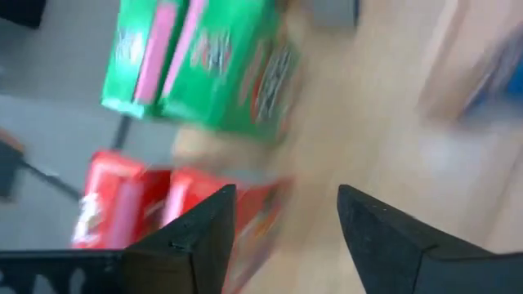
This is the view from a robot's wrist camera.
Query: When the red cereal box located at (122,201) is moved to the green cereal box located at (234,60), does it go right or left in the photo?
Result: right
Query: To put the green cereal box located at (234,60) at the red cereal box located at (122,201), which way in the frame must it move? Answer with up or down.
Result: down
